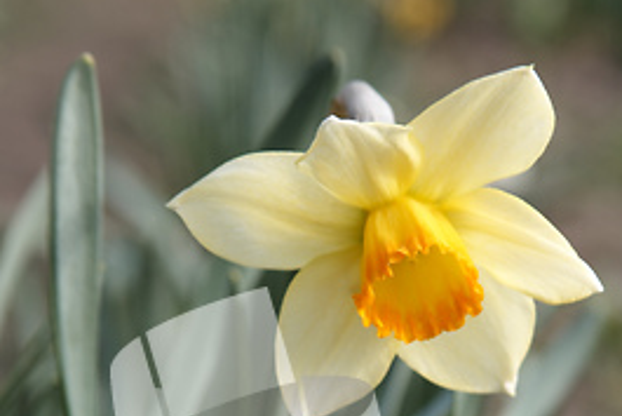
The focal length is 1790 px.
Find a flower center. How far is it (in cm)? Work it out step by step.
Location: (414, 273)
Edges: (395, 200), (430, 337)
Size in pixels = √((430 − 395)² + (337 − 200)²) = 141 px
Physical size ≈ 2.7 cm
Distance = focal length × physical size / size in pixels = 1790 × 2.7 / 141 = 34.3 cm
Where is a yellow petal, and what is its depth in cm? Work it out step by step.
Location: (266, 215)
Edges: (172, 200), (362, 229)
Size in pixels = √((362 − 172)² + (229 − 200)²) = 192 px
Physical size ≈ 3.6 cm
Distance = focal length × physical size / size in pixels = 1790 × 3.6 / 192 = 33.6 cm
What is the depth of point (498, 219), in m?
0.339
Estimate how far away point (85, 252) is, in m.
0.396
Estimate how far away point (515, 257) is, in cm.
33.9
